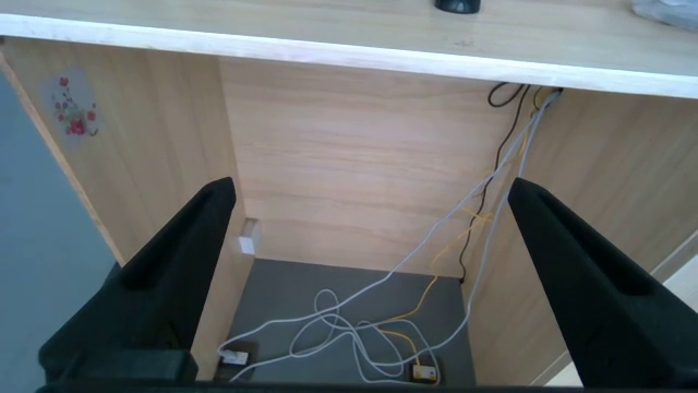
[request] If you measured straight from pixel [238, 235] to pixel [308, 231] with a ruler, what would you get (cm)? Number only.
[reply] 21.5
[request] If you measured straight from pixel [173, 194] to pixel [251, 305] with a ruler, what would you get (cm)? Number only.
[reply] 61.7
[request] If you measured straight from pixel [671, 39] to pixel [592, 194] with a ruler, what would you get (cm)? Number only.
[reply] 33.5
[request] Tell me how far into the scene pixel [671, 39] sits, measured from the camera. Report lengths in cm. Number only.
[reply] 34.6
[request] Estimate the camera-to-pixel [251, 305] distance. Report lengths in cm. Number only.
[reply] 116.4
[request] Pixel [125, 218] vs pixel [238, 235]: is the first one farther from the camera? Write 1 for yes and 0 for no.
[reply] 0
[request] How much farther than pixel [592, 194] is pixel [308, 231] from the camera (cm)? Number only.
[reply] 53.7
